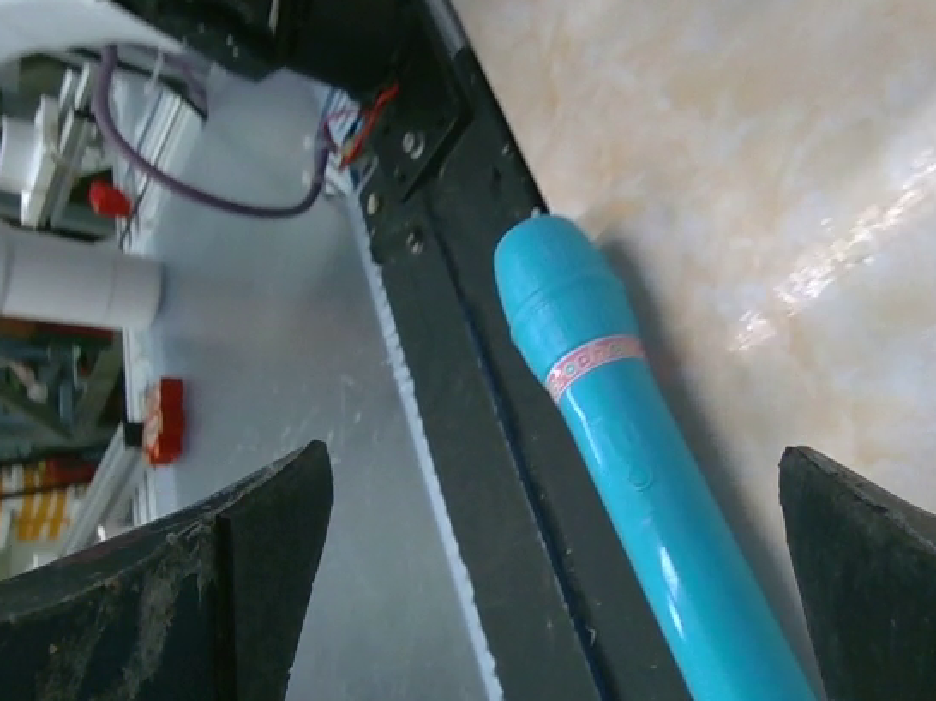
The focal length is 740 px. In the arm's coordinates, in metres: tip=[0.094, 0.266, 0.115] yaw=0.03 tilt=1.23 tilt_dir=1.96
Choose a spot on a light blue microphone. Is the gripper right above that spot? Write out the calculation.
Light blue microphone: pixel (561, 290)
Spot straight below the gripper: (812, 481)
Offset right in the picture ~ -0.071 m
Offset up in the picture ~ 0.068 m
Picture right, in the arm's axes = (cos(yaw), sin(yaw)) = (cos(0.03), sin(0.03)) = (1.000, 0.030)
Picture up, in the arm's axes = (-sin(yaw), cos(yaw)) = (-0.030, 1.000)
Move = offset right * picture right + offset up * picture up = -0.071 * (1.000, 0.030) + 0.068 * (-0.030, 1.000) = (-0.073, 0.066) m
New position = tip + move = (0.094, 0.266) + (-0.073, 0.066) = (0.021, 0.332) m
Distance to move = sqrt((-0.073)**2 + 0.066**2) = 0.098 m
Lined up (within 0.02 m)? 0.098 >= 0.02, so no
